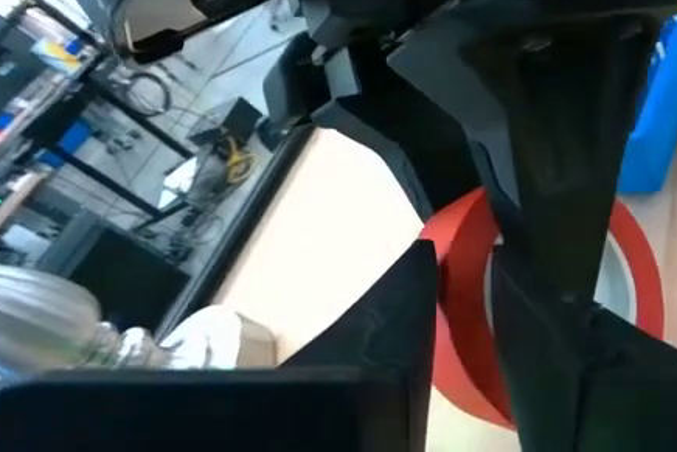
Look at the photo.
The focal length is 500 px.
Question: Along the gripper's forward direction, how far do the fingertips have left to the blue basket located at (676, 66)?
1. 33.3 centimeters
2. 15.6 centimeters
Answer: 2. 15.6 centimeters

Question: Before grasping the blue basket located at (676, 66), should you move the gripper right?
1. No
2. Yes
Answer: 2. Yes

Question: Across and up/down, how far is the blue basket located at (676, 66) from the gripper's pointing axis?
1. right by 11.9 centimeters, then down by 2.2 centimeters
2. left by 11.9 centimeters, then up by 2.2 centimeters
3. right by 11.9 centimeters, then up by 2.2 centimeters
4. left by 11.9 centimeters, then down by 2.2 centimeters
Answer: 3. right by 11.9 centimeters, then up by 2.2 centimeters

